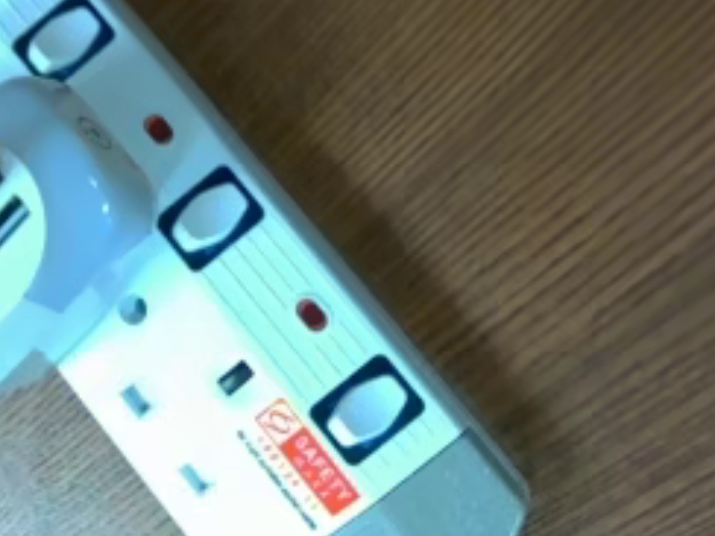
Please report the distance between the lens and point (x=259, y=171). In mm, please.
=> 218
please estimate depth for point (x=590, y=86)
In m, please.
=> 0.210
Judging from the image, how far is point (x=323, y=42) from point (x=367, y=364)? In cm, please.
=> 7.5
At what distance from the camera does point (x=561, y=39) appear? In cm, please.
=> 21.0
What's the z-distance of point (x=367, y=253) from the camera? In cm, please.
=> 22.4
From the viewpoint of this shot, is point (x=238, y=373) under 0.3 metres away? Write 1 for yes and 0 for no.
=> 1
